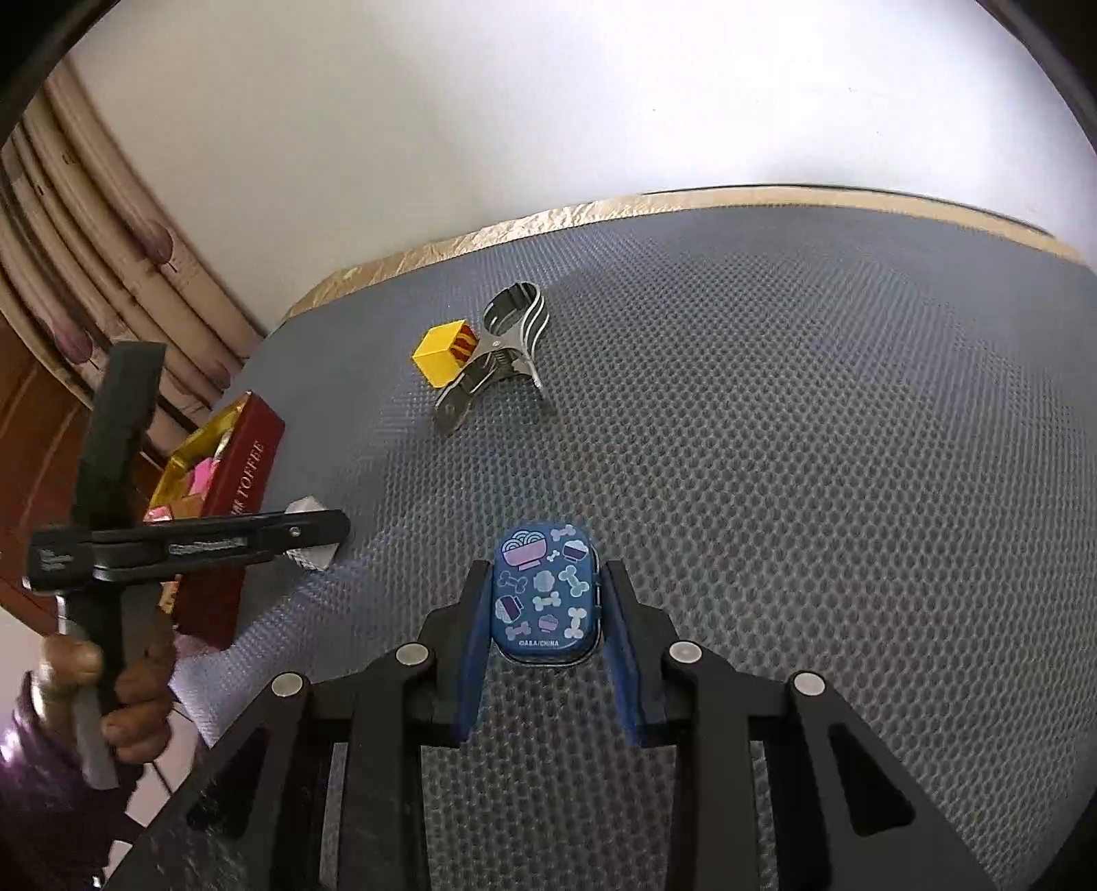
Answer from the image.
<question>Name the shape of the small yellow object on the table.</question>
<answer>A cube</answer>
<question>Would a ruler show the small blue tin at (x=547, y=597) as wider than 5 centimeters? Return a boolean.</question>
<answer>False</answer>
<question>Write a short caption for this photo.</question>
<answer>Gripper holding a small patterned blue tin</answer>
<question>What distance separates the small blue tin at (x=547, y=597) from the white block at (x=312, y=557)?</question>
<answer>18.2 centimeters.</answer>
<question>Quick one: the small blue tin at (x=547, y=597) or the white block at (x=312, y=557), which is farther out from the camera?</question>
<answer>The white block.</answer>
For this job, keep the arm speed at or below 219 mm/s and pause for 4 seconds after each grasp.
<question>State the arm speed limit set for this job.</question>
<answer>The arm speed limit is 219 mm/s.</answer>
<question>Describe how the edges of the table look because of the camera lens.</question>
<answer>Curved by wide-angle distortion</answer>
